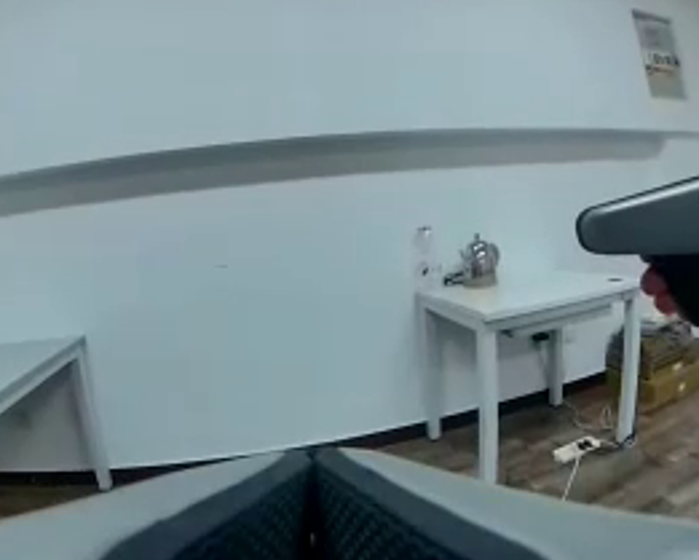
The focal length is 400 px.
Input: Depth estimate for the spot at pixel (453, 242), please. (in centimetres)
Output: Looks like 193 centimetres.
Input: How far is the spot at pixel (293, 247) from me, looking through this camera, in centimetres?
Output: The camera is 176 centimetres from the spot at pixel (293, 247).
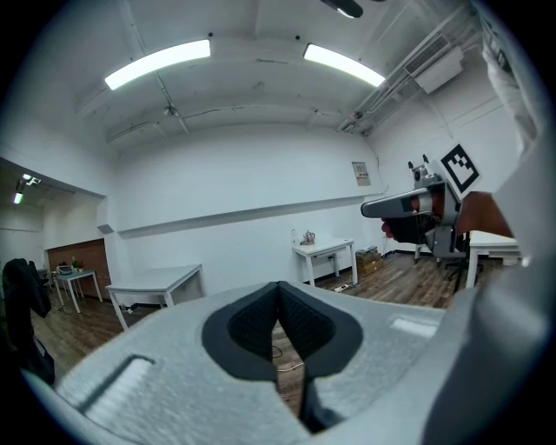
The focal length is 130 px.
Input: Depth estimate for the spot at pixel (181, 173), please. (in centimetres)
Output: Looks like 181 centimetres.
Input: How far is the spot at pixel (246, 136) from me, looking through this camera, in centimetres?
Output: The camera is 208 centimetres from the spot at pixel (246, 136).
